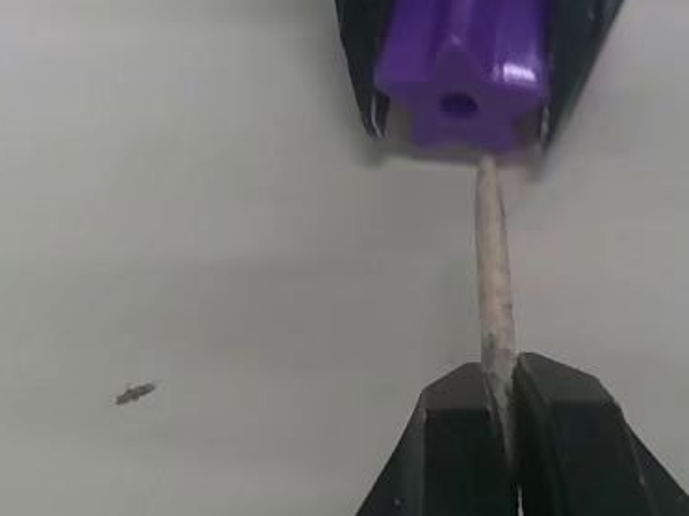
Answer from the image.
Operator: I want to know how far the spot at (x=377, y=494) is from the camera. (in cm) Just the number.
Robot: 6.9
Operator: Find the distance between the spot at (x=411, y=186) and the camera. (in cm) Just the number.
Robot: 15.6
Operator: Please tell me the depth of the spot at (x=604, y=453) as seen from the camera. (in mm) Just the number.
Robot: 66
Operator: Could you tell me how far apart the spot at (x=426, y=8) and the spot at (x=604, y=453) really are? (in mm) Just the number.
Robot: 105
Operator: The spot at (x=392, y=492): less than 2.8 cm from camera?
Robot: Nope
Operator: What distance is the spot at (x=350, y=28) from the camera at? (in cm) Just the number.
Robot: 14.5
